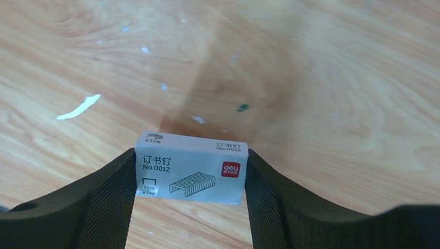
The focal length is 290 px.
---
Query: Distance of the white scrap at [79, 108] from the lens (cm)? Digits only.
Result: 16.3
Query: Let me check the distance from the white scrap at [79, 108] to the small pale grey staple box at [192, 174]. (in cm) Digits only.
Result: 8.2
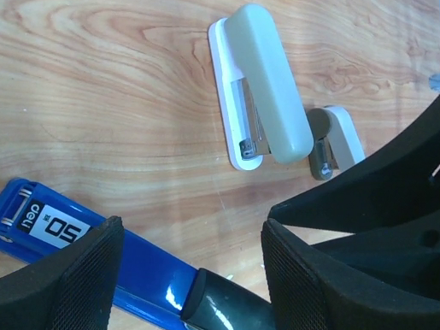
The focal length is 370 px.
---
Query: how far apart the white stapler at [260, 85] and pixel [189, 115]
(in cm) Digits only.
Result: 4.8
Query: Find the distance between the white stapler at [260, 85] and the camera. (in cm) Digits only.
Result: 23.4
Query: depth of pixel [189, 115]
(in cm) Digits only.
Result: 24.2
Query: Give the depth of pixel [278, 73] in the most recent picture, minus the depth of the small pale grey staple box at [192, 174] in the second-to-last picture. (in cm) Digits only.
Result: 9.9
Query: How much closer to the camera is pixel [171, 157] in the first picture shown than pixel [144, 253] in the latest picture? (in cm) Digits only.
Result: 2.4
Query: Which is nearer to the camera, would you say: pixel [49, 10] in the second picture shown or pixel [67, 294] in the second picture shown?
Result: pixel [67, 294] in the second picture shown
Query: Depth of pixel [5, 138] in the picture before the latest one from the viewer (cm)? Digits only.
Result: 17.8
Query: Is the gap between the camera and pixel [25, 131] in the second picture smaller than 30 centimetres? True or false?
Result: true
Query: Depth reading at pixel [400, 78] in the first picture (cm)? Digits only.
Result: 13.9
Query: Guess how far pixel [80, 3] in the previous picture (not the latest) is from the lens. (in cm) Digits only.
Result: 13.7
